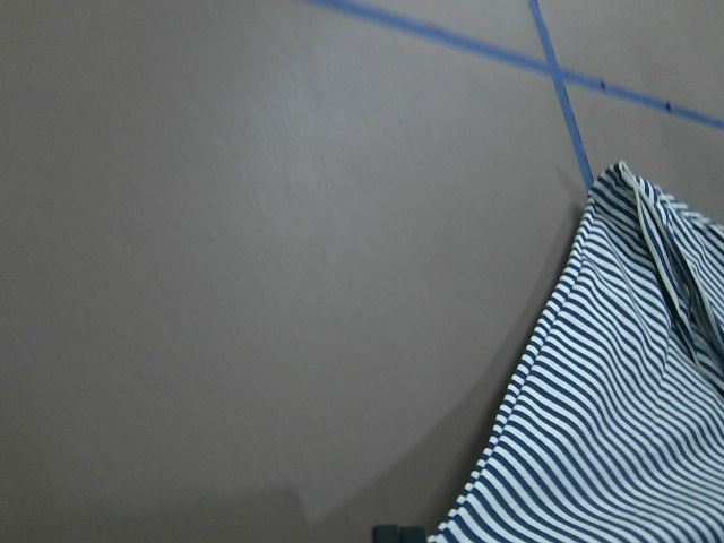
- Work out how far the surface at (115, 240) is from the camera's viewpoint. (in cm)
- It's roughly 17.9 cm from the lens.
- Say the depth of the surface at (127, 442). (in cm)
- The camera is 16.1 cm from the surface at (127, 442).
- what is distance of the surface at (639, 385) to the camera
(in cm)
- It's 27.5 cm away.
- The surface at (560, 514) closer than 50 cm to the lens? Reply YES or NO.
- YES
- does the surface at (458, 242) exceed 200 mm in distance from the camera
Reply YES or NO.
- YES
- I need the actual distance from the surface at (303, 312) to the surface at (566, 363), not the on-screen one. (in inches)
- Around 5.3 in, point to point.
